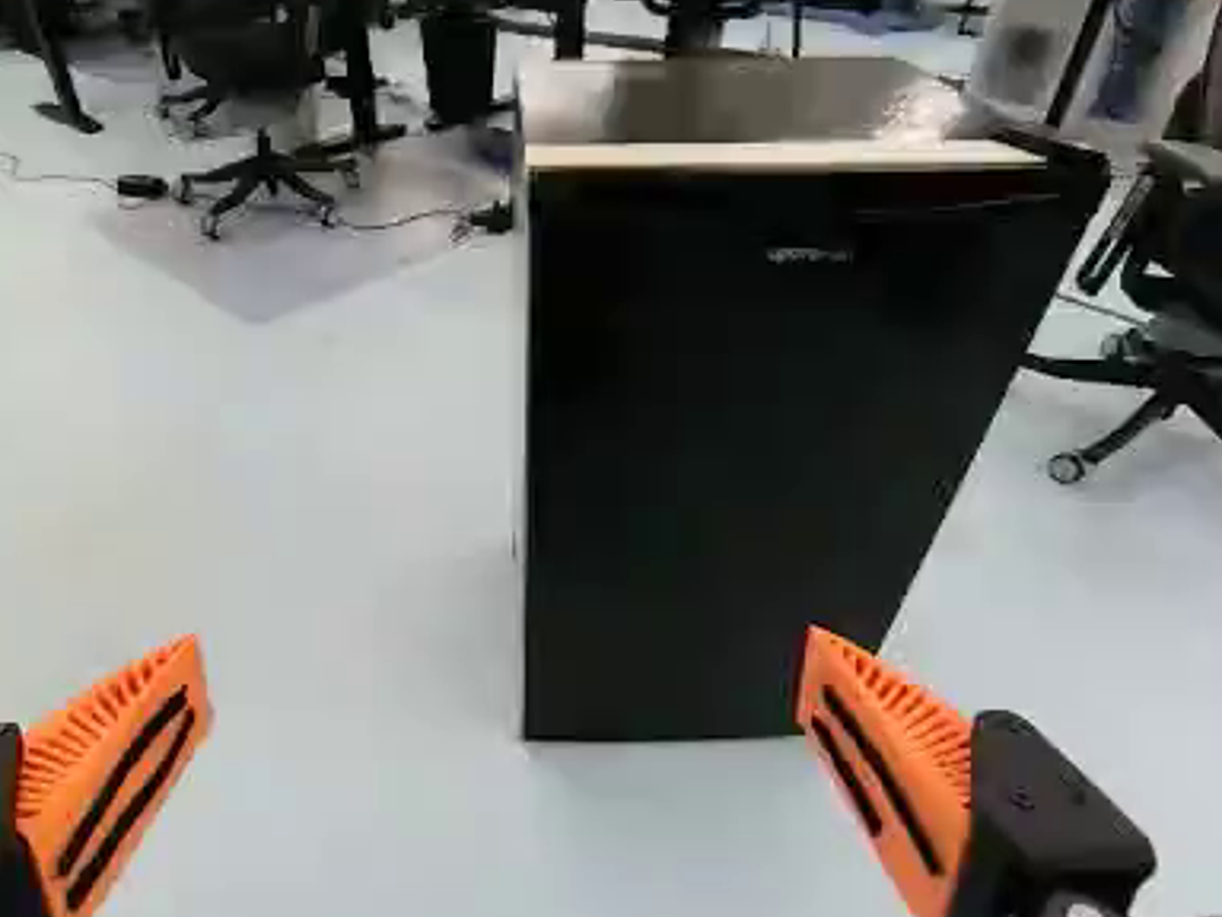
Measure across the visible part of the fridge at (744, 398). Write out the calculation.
Actual size: about 46.2 cm
Opposite edges: (524, 400), (1005, 397)
Size in the image = sqrt((1005 - 524)^2 + (400 - 397)^2) = 481 px
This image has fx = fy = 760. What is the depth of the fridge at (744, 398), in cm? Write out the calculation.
Depth = focal length * actual size / size in the image = 760 * 46.2 / 481 = 73.0 cm
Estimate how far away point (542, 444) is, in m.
0.753
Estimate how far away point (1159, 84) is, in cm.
288.7
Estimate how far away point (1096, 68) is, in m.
3.009
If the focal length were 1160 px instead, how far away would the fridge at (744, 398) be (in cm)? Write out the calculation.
Depth = focal length * actual size / size in the image = 1160 * 46.2 / 481 = 111.4 cm
